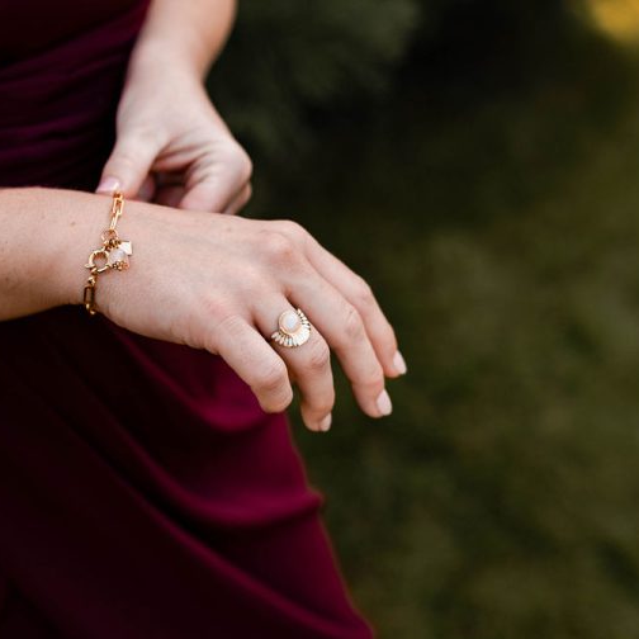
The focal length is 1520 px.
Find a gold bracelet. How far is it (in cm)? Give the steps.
Position in the image: (107, 254)
Endpoints: (89, 313), (122, 193)
Span in the image = √((122 − 89)² + (313 − 193)²) = 124 px
Actual span ≈ 5.8 cm
Depth = focal length × actual span ÷ span in the image = 1520 × 5.8 ÷ 124 = 71.1 cm
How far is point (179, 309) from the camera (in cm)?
69.7
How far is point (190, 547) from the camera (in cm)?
84.6
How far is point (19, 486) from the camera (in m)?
0.814
